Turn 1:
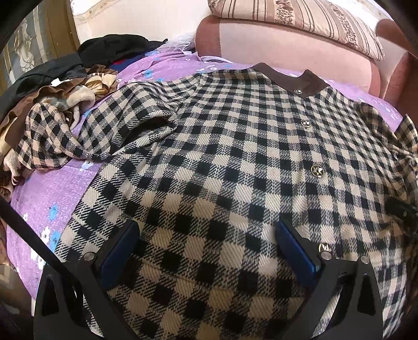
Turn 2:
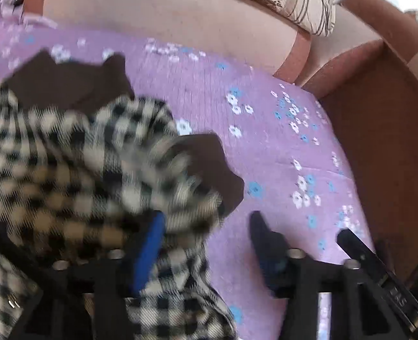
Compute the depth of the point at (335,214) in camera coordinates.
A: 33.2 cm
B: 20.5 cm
A

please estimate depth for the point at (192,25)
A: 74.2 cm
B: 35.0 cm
B

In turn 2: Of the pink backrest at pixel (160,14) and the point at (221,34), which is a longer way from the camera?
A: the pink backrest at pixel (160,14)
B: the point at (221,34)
B

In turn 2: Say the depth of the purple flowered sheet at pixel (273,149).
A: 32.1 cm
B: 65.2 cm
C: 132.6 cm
A

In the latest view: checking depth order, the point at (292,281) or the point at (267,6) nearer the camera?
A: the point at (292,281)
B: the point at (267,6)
A

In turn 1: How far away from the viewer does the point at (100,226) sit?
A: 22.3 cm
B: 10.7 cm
B

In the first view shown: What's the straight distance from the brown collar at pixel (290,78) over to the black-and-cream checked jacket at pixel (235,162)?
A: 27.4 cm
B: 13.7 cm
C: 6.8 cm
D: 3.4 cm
A

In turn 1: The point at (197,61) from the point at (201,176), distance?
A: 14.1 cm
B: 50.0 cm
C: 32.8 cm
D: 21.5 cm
B

